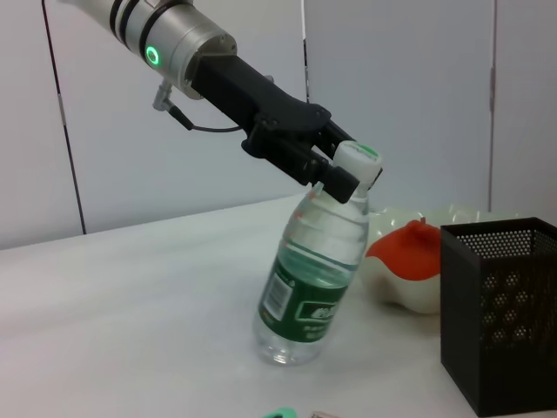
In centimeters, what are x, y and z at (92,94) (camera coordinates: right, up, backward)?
(-29.1, 17.6, -80.7)

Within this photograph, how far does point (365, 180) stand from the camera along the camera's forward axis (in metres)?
0.358

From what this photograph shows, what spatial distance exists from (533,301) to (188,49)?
0.923ft

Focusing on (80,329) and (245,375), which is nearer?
(245,375)

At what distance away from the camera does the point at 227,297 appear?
1.817 ft

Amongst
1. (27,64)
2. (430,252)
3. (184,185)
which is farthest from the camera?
(184,185)

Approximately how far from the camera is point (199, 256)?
68.5cm

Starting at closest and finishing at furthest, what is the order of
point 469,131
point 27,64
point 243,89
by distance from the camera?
point 243,89 < point 469,131 < point 27,64

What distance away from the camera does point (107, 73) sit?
808 millimetres

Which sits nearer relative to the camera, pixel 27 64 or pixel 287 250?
pixel 287 250

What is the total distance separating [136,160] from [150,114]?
78 mm

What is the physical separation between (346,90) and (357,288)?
0.389 meters

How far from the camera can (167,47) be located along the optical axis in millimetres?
379

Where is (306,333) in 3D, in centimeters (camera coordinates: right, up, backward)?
(1.7, -9.3, -39.7)

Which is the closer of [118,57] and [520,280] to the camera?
[520,280]

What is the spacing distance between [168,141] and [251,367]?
20.95 inches

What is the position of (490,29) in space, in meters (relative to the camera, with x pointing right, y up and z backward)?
(0.222, 0.196, -0.575)

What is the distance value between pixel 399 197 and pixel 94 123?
47.6 centimetres

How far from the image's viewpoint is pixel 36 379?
16.71 inches

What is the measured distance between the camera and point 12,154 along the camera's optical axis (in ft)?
2.575

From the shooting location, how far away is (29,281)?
0.634m

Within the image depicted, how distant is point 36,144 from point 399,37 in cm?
54.6

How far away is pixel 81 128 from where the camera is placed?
0.813 metres
